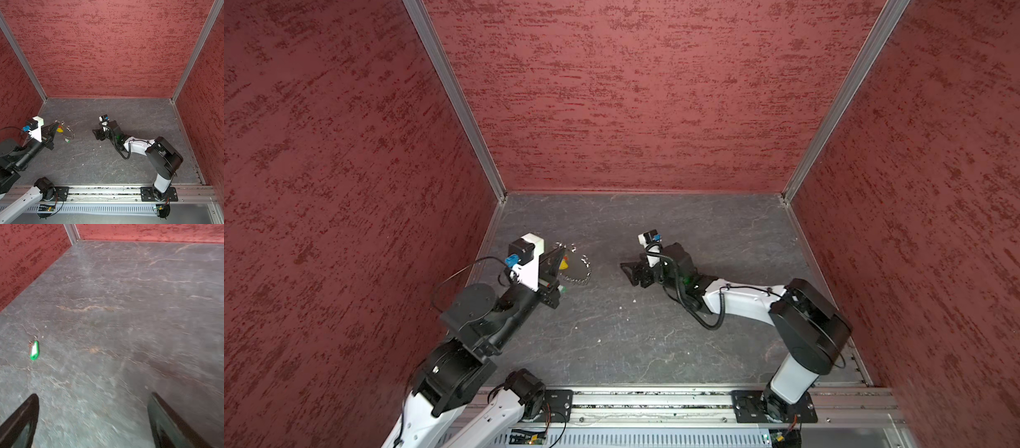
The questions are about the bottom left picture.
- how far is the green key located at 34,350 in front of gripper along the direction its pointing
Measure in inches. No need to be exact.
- Around 8 in forward.
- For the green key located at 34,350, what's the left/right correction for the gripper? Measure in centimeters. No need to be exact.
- It's 13 cm left.
